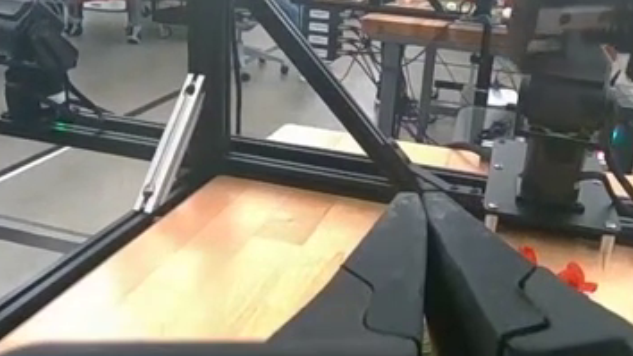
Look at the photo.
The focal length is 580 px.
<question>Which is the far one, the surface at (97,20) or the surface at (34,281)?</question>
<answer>the surface at (97,20)</answer>
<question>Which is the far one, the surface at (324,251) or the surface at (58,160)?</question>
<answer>the surface at (58,160)</answer>
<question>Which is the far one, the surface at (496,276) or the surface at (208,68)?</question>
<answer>the surface at (208,68)</answer>
